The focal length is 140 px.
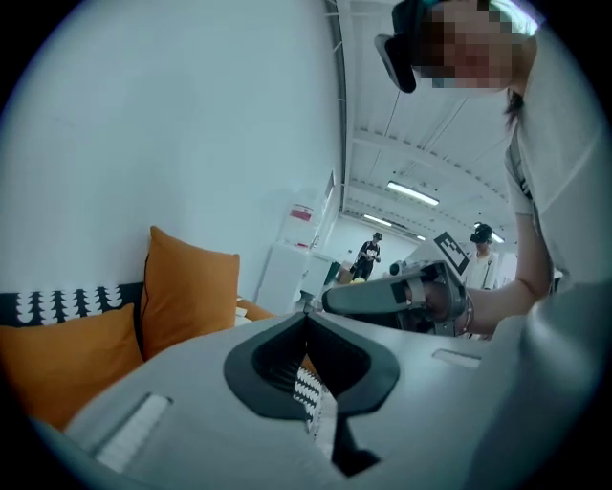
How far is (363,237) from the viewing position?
18.349 feet

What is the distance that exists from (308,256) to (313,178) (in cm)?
100.6

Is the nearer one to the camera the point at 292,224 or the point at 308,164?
the point at 292,224

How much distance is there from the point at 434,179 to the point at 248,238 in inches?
138.36

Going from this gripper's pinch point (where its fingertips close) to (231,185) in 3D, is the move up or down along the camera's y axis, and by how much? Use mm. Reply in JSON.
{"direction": "up", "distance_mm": 323}

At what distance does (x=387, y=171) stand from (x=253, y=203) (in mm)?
3240

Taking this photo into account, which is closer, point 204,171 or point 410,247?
point 204,171

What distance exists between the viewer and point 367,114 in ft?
5.19

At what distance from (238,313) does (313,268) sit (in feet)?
5.12

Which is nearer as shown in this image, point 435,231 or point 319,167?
point 319,167

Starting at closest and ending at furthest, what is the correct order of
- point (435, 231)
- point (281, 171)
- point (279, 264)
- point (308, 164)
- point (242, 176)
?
1. point (242, 176)
2. point (281, 171)
3. point (279, 264)
4. point (308, 164)
5. point (435, 231)

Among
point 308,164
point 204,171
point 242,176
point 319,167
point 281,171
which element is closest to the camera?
point 204,171

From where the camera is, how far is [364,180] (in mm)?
3614

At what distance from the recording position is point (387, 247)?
542.3cm

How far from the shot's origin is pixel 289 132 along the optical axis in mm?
840

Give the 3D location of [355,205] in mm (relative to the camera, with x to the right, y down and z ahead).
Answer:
(1966, -1505, 5419)

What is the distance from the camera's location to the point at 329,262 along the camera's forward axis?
208.6 cm

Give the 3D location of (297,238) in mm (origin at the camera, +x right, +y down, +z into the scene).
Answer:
(-59, -37, 1145)

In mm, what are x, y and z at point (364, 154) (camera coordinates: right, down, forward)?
(1219, -1824, 2567)

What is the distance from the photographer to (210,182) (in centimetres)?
48.9

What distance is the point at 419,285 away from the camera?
12.4cm

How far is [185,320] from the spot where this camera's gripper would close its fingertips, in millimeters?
458

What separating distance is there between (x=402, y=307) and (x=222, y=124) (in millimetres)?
729

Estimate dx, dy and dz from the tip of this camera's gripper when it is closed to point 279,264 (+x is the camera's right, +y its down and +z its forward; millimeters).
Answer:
(-207, 111, 992)

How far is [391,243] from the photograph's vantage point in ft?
17.67

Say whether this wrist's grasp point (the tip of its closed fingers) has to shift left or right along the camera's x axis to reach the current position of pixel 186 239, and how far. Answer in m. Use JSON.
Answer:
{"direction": "left", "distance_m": 0.464}

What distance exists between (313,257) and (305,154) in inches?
54.03
